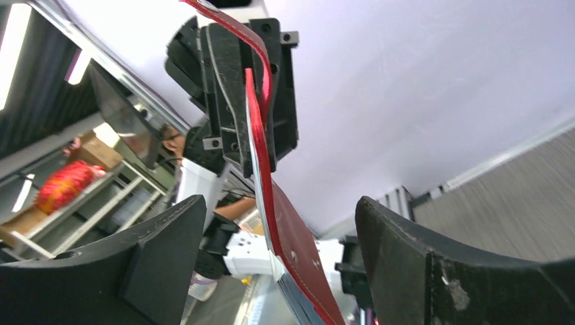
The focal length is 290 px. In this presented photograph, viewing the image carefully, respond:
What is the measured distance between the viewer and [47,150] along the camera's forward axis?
3.755 metres

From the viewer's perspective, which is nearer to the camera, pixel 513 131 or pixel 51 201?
pixel 513 131

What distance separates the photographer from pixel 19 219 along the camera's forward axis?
3097 mm

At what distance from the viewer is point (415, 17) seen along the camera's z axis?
20.55 inches

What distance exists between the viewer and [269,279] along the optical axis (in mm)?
884

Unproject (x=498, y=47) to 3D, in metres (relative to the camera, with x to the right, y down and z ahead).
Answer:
(0.383, -0.213, 0.519)

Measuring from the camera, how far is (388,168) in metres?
0.703

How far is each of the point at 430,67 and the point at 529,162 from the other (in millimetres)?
238

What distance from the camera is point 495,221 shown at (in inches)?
18.29

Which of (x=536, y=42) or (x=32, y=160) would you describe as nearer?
(x=536, y=42)

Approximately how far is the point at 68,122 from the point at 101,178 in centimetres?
99.5

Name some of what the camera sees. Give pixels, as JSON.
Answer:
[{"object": "holder", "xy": [293, 238]}]

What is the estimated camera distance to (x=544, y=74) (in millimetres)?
526

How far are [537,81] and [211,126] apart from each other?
616mm

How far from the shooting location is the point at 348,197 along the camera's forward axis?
2.548 feet

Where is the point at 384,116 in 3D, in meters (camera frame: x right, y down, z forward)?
(0.219, -0.107, 0.636)

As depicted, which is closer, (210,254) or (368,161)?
(210,254)

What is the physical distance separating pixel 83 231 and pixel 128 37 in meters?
3.584
